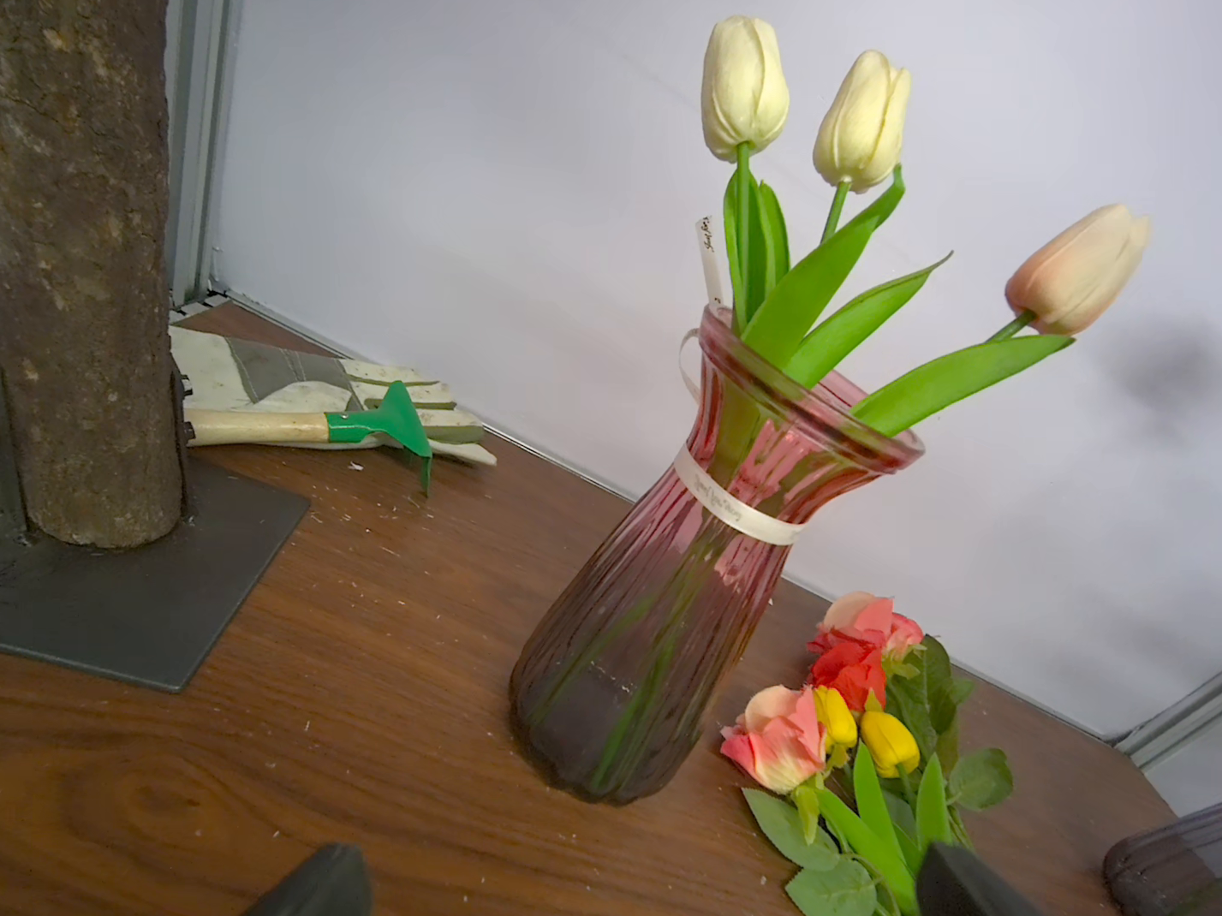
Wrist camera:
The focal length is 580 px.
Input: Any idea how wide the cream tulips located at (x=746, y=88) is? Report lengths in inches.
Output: 1.3 inches
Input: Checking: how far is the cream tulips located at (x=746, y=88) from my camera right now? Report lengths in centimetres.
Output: 22.0 centimetres
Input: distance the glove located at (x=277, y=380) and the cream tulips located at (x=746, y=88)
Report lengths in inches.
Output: 14.2 inches
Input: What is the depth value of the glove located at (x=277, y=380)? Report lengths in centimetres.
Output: 41.3 centimetres
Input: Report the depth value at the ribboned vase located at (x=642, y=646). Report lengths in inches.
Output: 10.0 inches
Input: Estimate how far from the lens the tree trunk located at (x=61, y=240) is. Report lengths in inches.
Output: 7.7 inches
